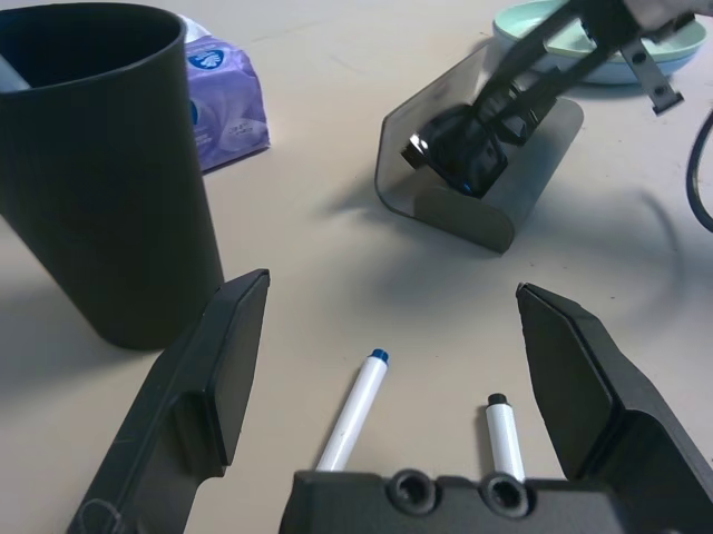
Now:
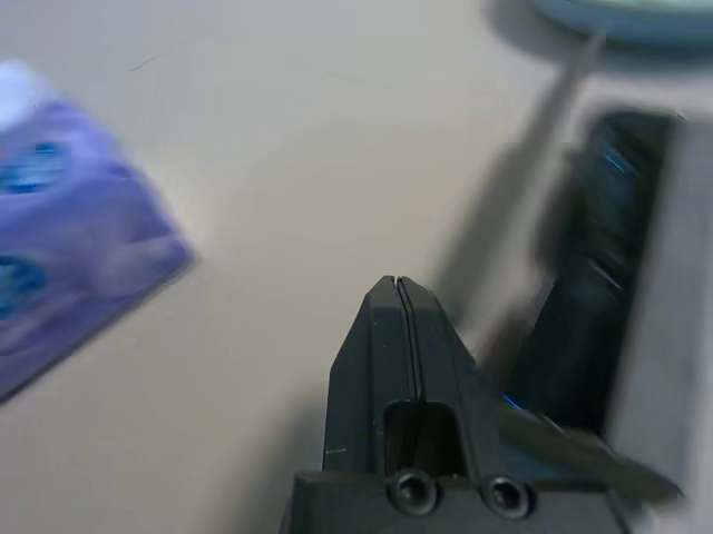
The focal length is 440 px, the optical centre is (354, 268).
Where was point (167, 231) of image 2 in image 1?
[261, 119]
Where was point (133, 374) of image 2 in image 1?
[231, 191]
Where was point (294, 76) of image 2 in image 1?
[338, 66]
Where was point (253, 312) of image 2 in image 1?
[306, 171]
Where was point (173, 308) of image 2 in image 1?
[256, 166]
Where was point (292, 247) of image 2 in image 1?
[331, 146]
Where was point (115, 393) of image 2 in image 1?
[221, 197]
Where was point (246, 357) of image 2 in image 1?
[301, 189]
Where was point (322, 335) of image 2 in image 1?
[347, 183]
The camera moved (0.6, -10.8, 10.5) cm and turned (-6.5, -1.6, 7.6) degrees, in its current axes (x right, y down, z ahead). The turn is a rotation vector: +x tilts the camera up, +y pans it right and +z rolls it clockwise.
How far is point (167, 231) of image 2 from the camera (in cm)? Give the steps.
Same point in image 1: (261, 119)
Lens distortion: small
With the camera's turn undone = (261, 119) rotated by (6.5, 1.6, -7.6) degrees = (247, 76)
Shift in y = 76 − 231 = -155 px
Pixels from centre = 76 − 268 = -192 px
Depth = (focal length × move down − pixels from centre × move ahead) ÷ shift = (440 × (-10.8) − (-192) × 10.5) ÷ (-155) = (-4752 − (-2016)) ÷ (-155) = -2736 ÷ (-155) = 17.7 cm
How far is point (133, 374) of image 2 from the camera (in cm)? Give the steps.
Same point in image 1: (231, 191)
Lens distortion: small
With the camera's turn undone = (231, 191) rotated by (6.5, 1.6, -7.6) degrees = (229, 156)
Shift in y = 156 − 374 = -218 px
Pixels from centre = 156 − 268 = -112 px
Depth = (focal length × move down − pixels from centre × move ahead) ÷ shift = (440 × (-10.8) − (-112) × 10.5) ÷ (-218) = (-4752 − (-1176)) ÷ (-218) = -3576 ÷ (-218) = 16.4 cm
